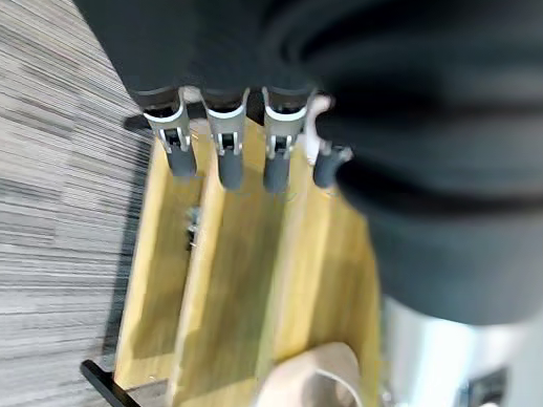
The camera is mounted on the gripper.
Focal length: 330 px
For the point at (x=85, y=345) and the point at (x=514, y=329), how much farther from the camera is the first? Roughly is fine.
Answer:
about 63 cm
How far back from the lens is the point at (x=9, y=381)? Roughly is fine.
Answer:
about 59 cm
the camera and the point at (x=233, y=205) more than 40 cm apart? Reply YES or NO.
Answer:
YES
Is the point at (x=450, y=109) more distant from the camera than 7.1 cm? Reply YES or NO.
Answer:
NO
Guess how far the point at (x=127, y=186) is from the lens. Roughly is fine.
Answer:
about 74 cm
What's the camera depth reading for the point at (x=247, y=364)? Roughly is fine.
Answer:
about 64 cm
